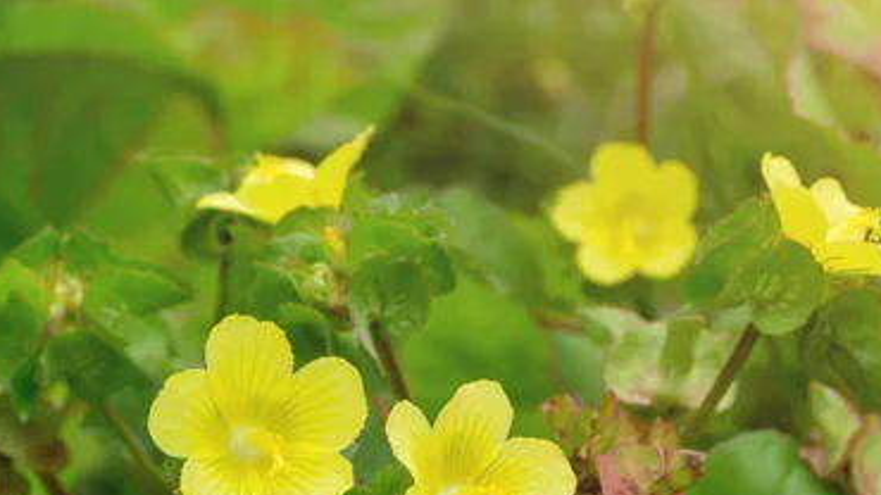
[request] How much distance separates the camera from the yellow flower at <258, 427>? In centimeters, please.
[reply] About 24 cm
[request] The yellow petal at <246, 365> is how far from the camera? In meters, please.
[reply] About 0.24 m
